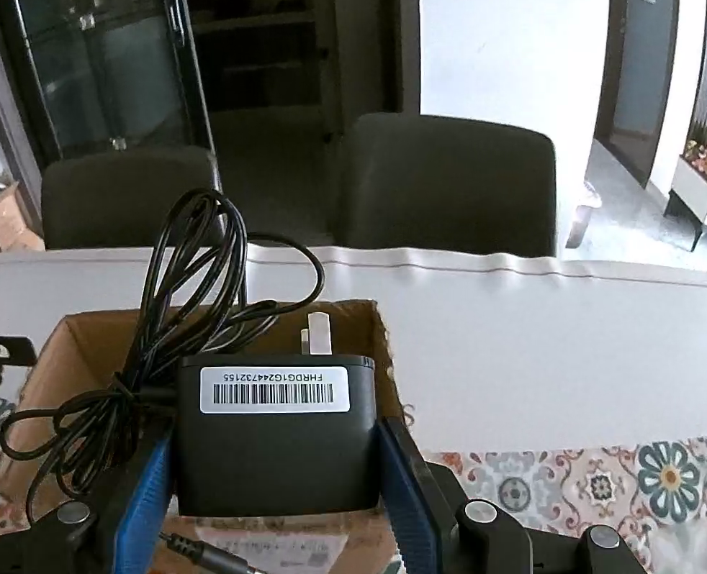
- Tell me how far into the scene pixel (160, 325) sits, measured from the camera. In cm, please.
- I'd say 11.8 cm.
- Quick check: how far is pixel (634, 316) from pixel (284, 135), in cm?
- Approximately 263.1 cm.
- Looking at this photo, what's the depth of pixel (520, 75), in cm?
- Close to 119.2 cm.
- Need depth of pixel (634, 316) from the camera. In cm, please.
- Approximately 50.7 cm.
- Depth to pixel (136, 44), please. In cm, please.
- The depth is 122.2 cm.
